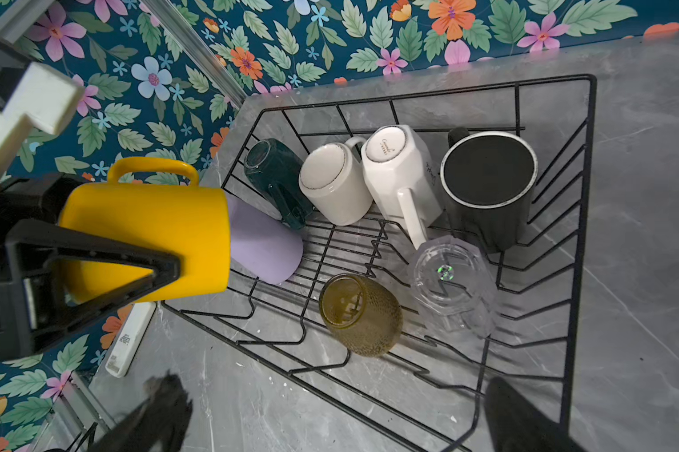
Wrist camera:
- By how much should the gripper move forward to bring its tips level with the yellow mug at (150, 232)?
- around 0.106 metres
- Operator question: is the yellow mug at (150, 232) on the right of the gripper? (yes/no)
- no
